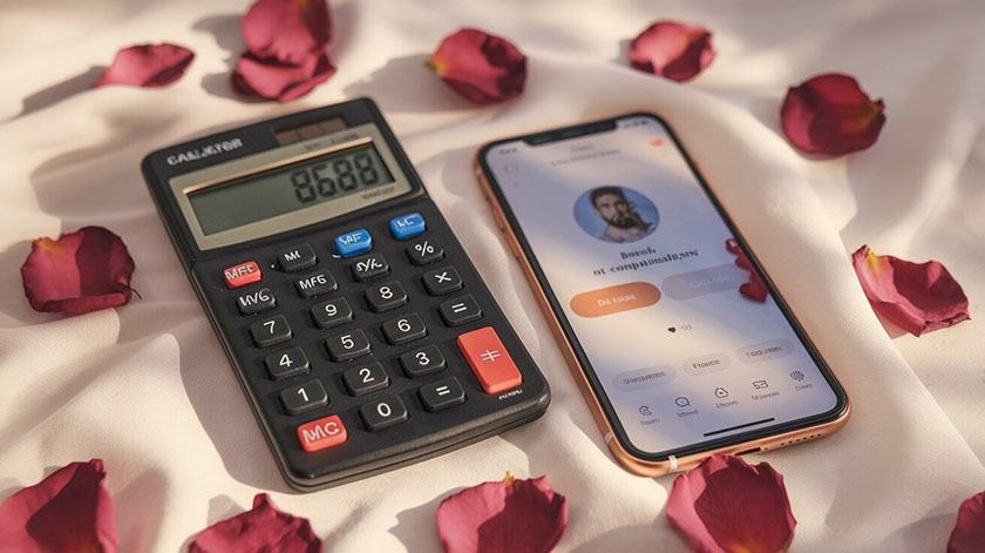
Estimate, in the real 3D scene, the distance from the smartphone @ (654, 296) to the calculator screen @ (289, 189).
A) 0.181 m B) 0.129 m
B)
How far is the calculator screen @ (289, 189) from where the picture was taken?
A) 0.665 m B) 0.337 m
A)
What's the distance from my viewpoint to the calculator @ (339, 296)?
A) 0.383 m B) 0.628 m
B)
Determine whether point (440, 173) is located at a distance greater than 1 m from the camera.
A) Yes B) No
B)
